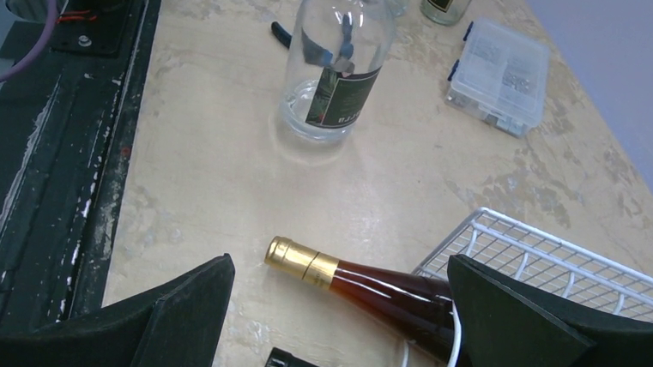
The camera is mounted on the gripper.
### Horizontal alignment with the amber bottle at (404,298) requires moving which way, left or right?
Right

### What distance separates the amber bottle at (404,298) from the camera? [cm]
31.2 cm

